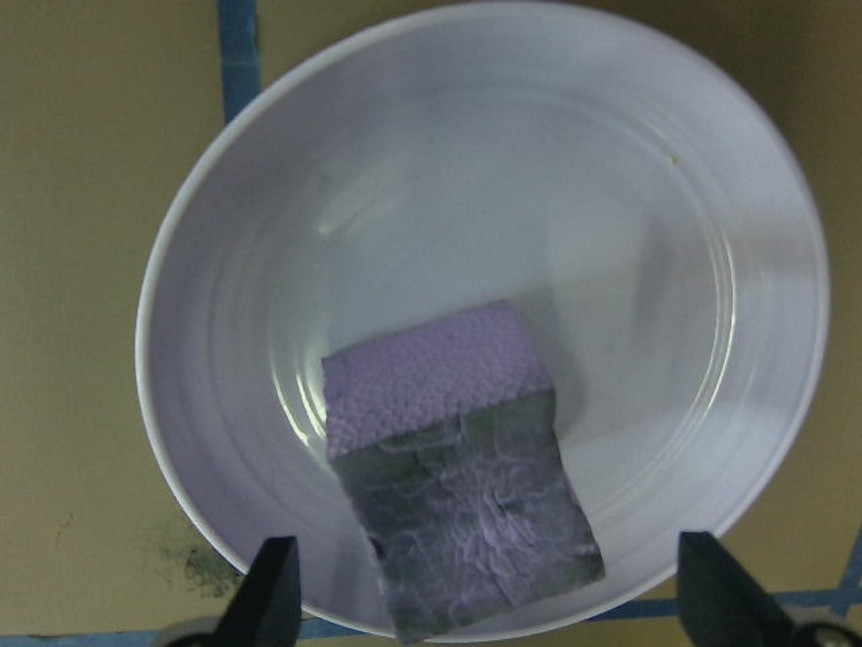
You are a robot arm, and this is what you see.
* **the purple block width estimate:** 5.0 cm.
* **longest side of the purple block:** 8.2 cm.
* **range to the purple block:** 14.7 cm.
